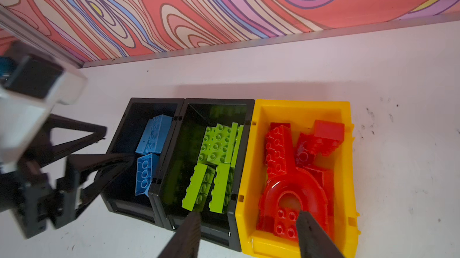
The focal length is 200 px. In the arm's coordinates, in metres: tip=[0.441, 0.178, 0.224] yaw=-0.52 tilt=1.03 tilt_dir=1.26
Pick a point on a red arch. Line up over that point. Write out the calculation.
Red arch: pixel (293, 188)
Spot straight below the gripper: (288, 228)
Offset right in the image ~ 0.010 m
Offset up in the image ~ 0.041 m
Image right, in the arm's axes = (cos(yaw), sin(yaw)) = (cos(-0.52), sin(-0.52)) = (0.868, -0.497)
Image up, in the arm's axes = (-sin(yaw), cos(yaw)) = (0.497, 0.868)
Move = offset right * image right + offset up * image up = 0.010 * (0.868, -0.497) + 0.041 * (0.497, 0.868) = (0.029, 0.031) m
New position = tip + move = (0.441, 0.178) + (0.029, 0.031) = (0.470, 0.209) m
Distance to move = sqrt(0.029**2 + 0.031**2) = 0.042 m
Lined up to begin with (within 0.02 m)? 0.042 >= 0.02, so no
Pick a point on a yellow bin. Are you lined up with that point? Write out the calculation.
Yellow bin: pixel (298, 104)
Spot straight below the gripper: (288, 228)
Offset right in the image ~ 0.032 m
Offset up in the image ~ 0.132 m
Image right, in the arm's axes = (cos(yaw), sin(yaw)) = (cos(-0.52), sin(-0.52)) = (0.868, -0.497)
Image up, in the arm's axes = (-sin(yaw), cos(yaw)) = (0.497, 0.868)
Move = offset right * image right + offset up * image up = 0.032 * (0.868, -0.497) + 0.132 * (0.497, 0.868) = (0.093, 0.099) m
New position = tip + move = (0.441, 0.178) + (0.093, 0.099) = (0.534, 0.277) m
Distance to move = sqrt(0.093**2 + 0.099**2) = 0.136 m
Lined up (within 0.02 m)? 0.136 >= 0.02, so no
